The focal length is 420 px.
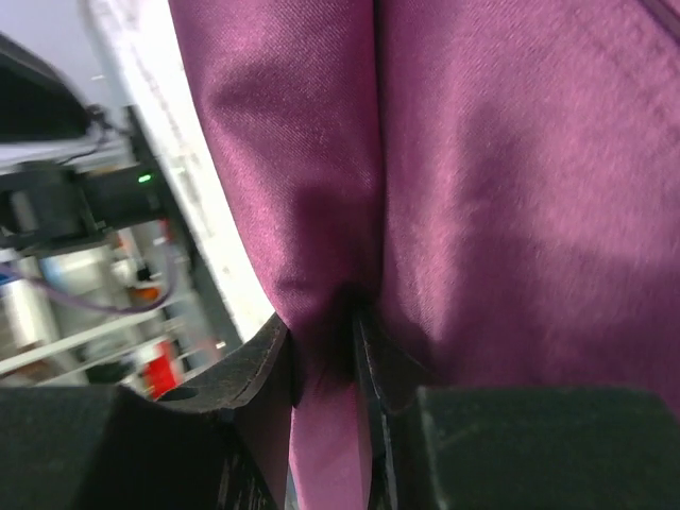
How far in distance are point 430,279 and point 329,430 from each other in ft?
0.218

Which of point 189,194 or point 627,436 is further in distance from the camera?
point 189,194

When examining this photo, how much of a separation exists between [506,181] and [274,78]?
0.057m

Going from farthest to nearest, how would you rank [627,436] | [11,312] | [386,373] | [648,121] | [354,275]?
[11,312]
[354,275]
[386,373]
[648,121]
[627,436]

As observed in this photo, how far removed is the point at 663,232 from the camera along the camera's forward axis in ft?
0.210

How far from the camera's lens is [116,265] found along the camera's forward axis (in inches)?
81.89

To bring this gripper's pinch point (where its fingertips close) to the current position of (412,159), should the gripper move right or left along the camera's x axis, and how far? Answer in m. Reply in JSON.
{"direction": "right", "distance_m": 0.023}

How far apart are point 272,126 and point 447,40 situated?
44mm

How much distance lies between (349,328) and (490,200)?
62 mm

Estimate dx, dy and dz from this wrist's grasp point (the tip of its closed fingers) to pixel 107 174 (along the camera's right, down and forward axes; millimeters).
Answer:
(-236, -105, 277)

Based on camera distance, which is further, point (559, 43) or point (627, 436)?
point (559, 43)

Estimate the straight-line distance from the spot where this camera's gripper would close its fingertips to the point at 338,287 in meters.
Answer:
0.032

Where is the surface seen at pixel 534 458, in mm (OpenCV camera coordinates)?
(14, 15, 30)

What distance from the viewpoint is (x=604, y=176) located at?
6.9cm

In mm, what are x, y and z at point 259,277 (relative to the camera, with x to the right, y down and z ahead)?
(-24, 6, 121)

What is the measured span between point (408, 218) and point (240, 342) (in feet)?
0.973

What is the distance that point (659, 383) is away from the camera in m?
0.072

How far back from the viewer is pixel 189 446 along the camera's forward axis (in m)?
0.050

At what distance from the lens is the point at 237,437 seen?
65 mm

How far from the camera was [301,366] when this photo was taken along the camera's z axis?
0.124m

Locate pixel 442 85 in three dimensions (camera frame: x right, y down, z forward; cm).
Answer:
(2.1, -3.6, 8.8)

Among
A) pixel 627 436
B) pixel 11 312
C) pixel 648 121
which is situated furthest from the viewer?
pixel 11 312

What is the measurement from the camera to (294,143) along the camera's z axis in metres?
0.103

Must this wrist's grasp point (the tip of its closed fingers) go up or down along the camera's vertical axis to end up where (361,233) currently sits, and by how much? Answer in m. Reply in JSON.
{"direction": "up", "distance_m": 0.026}

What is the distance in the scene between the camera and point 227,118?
0.335 ft

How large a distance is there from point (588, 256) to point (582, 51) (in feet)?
0.113
